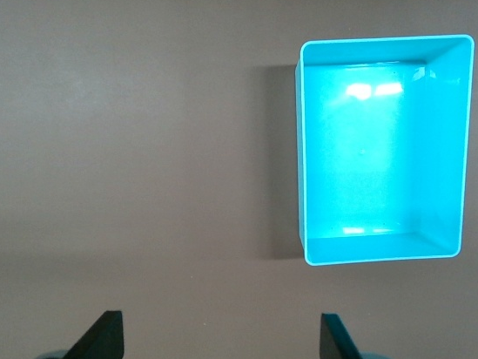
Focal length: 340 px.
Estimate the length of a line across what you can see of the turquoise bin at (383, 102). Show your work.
Real size ~ 32.8 cm
Edges: (384, 38), (389, 259)
Size in the image = sqrt((389 - 384)**2 + (259 - 38)**2) = 221 px
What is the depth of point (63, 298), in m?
0.621
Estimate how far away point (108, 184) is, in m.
0.586
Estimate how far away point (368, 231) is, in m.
0.618
